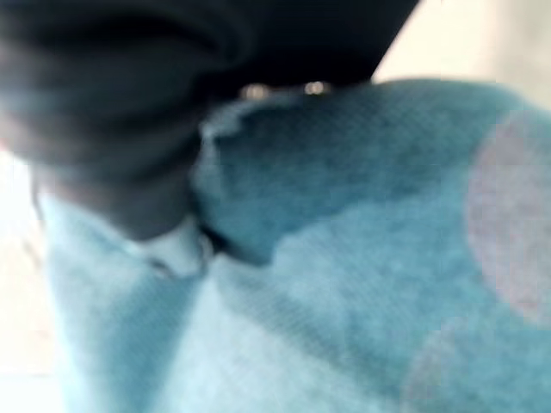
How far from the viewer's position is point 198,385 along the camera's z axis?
0.093 m

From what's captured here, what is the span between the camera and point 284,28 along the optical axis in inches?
2.38

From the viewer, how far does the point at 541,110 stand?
7.3 centimetres

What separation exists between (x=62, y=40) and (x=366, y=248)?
0.256 feet

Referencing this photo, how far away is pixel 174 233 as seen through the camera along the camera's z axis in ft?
0.256

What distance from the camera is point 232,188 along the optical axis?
8.0cm

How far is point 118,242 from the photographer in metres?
0.086

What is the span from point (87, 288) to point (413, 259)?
10.4 centimetres

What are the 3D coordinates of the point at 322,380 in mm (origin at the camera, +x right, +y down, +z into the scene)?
(18, 47, 80)

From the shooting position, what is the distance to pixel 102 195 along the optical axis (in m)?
0.060

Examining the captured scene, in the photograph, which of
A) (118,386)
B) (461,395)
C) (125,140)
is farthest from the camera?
(118,386)

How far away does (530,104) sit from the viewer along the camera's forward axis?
0.074 m

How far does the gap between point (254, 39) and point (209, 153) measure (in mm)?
32

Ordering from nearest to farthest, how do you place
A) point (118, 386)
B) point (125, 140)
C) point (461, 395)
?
point (125, 140) → point (461, 395) → point (118, 386)

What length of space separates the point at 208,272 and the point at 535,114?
10.5 cm

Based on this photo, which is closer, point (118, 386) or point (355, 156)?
point (355, 156)

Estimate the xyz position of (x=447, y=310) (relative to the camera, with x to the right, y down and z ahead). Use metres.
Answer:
(0.050, 0.025, 0.074)

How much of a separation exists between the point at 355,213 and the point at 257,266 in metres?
0.034

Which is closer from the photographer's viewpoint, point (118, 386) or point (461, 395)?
point (461, 395)

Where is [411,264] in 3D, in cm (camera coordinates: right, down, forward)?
(4.1, 1.2, 7.6)

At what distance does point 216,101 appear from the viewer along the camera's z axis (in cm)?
7.9

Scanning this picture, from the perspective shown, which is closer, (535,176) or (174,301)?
(535,176)

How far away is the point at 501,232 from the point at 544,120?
3.2cm
